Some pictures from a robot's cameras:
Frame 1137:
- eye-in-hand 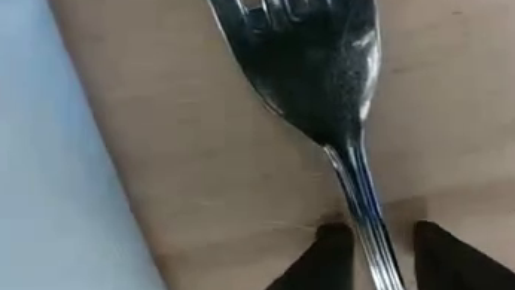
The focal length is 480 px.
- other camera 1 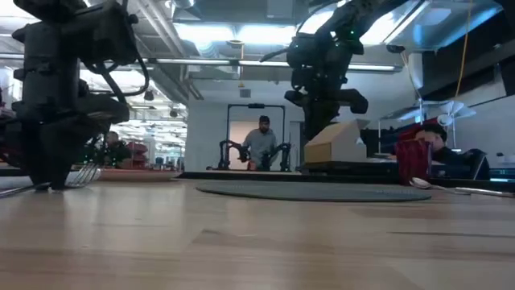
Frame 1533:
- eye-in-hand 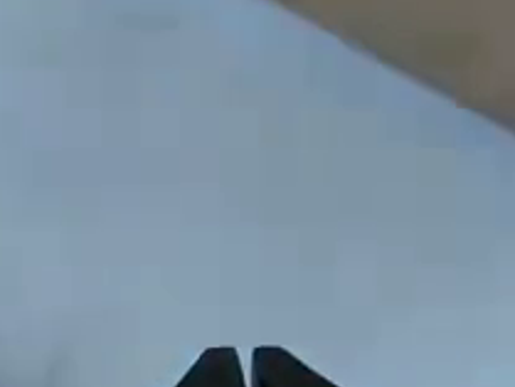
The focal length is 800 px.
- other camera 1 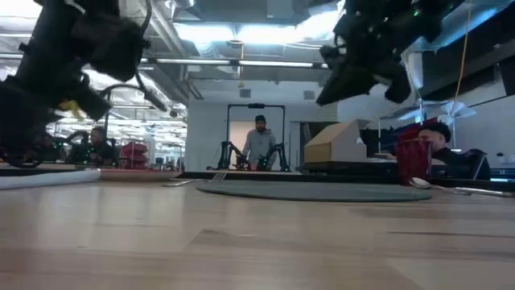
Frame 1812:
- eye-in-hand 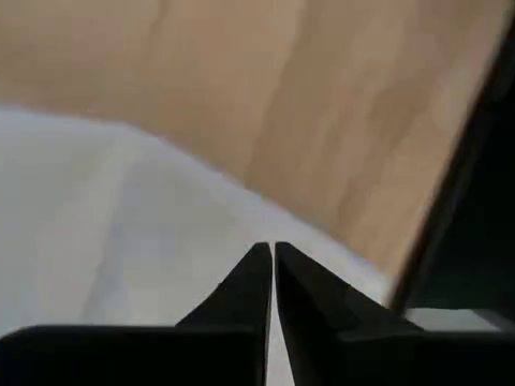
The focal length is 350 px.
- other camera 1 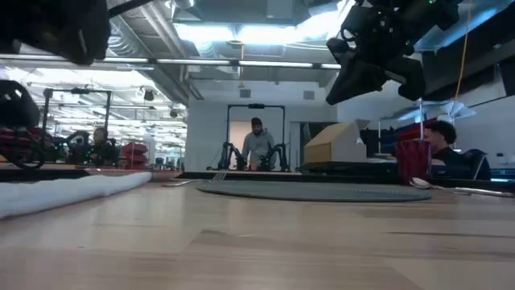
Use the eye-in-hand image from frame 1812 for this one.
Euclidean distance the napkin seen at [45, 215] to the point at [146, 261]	0.039 metres
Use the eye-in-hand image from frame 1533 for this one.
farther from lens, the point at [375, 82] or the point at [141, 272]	The point at [141, 272]
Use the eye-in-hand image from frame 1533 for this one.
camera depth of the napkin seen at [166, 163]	0.134 metres
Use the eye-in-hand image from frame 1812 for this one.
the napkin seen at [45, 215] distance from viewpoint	0.109 metres
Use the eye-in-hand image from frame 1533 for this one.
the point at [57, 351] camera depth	0.161 metres
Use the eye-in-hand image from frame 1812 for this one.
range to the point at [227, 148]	0.135 metres
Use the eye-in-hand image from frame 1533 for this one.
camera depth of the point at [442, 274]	0.139 metres
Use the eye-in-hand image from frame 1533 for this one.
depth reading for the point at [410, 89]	0.123 metres
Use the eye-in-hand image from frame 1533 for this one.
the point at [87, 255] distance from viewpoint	0.147 metres
